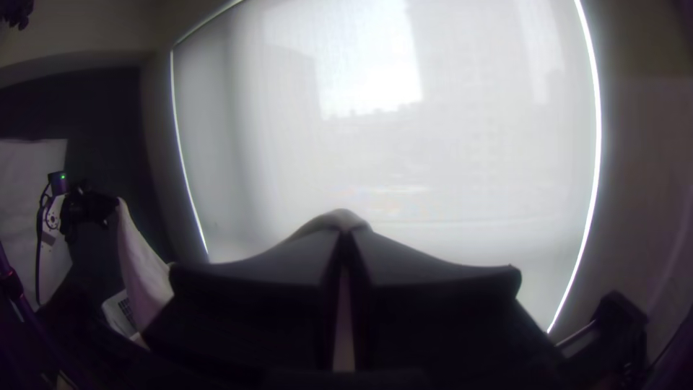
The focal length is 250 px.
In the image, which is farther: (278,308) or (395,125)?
(395,125)

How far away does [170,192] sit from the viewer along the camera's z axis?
52.77 inches

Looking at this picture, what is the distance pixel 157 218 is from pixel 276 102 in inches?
57.87

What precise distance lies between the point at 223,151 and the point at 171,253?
4.049 ft

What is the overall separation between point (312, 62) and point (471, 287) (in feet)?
2.762

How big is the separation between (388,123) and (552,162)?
559 millimetres

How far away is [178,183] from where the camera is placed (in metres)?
1.264

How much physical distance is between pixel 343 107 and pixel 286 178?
356 millimetres

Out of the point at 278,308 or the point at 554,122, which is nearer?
the point at 278,308

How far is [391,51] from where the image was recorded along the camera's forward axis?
687 millimetres

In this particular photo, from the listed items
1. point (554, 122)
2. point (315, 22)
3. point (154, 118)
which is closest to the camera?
point (554, 122)

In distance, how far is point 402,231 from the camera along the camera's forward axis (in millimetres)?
819

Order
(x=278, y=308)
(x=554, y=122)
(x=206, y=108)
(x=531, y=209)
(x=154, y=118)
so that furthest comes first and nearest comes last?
(x=154, y=118) → (x=206, y=108) → (x=531, y=209) → (x=554, y=122) → (x=278, y=308)

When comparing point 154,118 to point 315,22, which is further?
point 154,118

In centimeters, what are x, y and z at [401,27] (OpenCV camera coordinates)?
(16.5, -41.9, 65.5)

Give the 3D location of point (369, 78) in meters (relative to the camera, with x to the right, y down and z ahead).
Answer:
(0.070, -0.269, 0.732)

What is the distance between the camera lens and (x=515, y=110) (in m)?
0.598

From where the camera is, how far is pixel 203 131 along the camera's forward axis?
105.1 centimetres

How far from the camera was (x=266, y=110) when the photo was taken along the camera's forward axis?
89.1cm

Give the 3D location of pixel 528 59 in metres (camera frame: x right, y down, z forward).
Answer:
(0.534, -0.313, 0.538)

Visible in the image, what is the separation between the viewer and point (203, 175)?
1127 mm

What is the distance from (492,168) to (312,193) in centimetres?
62.7

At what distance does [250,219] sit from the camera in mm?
1050
